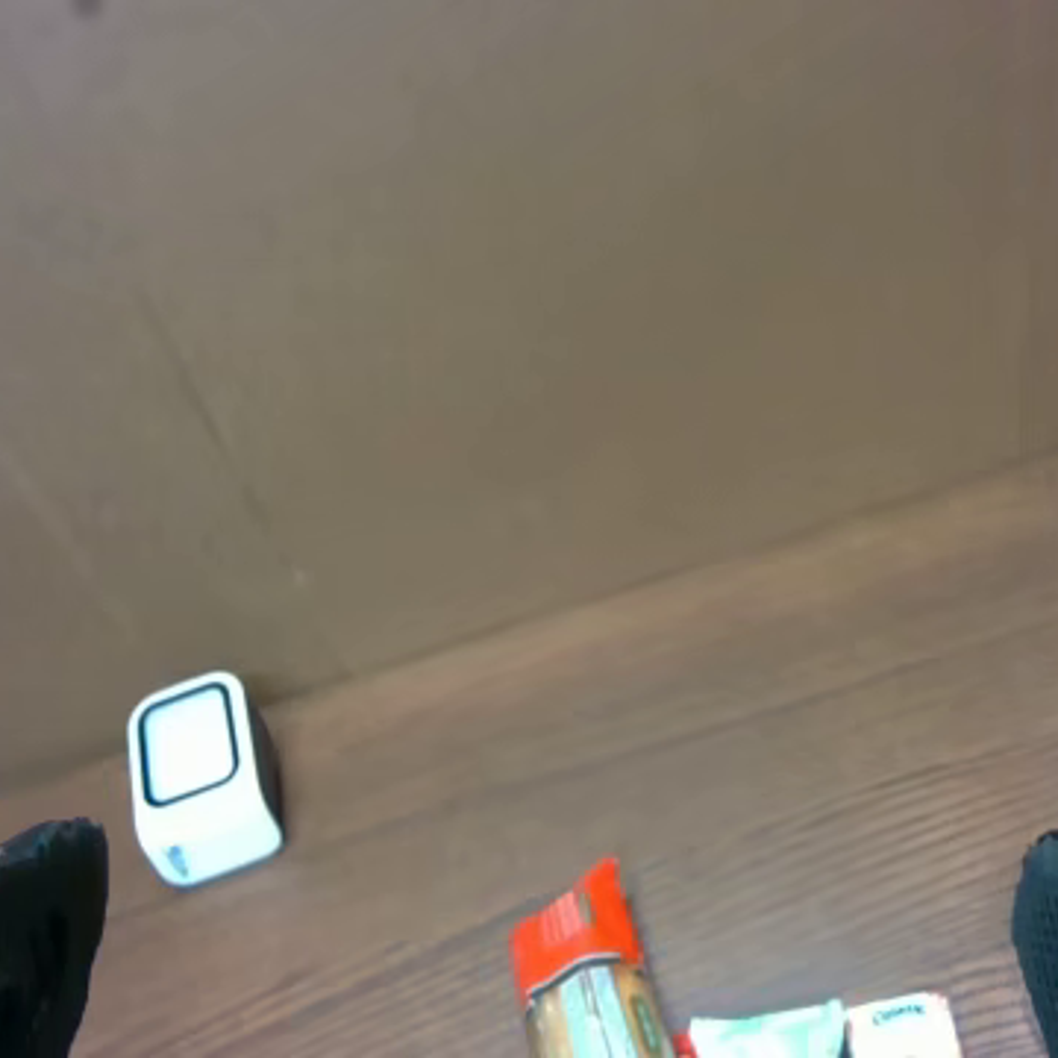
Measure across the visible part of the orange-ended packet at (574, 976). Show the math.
Actual size ≈ 7.2 cm
Edges: (519, 993), (642, 956)
Size in pixels = √((642 − 519)² + (993 − 956)²) = 128 px
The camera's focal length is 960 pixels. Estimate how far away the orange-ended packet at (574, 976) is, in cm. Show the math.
Depth = focal length × actual size / size in pixels = 960 × 7.2 / 128 = 54.0 cm
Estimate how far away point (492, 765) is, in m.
0.709
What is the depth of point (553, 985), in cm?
51.6
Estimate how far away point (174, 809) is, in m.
0.665
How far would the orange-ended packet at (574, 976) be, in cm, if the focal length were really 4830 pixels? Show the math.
Depth = focal length × actual size / size in pixels = 4830 × 7.2 / 128 = 271.7 cm
